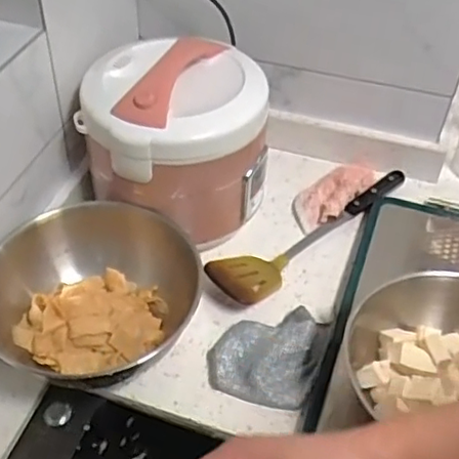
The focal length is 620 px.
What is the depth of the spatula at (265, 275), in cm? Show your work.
Opposite edges: (207, 276), (405, 177)
Physical size ~ 29.7 cm
Size in the image = sqrt((405 - 207)**2 + (276 - 177)**2) = 221 px
Distance = focal length * physical size / size in the image = 620 * 29.7 / 221 = 83.3 cm
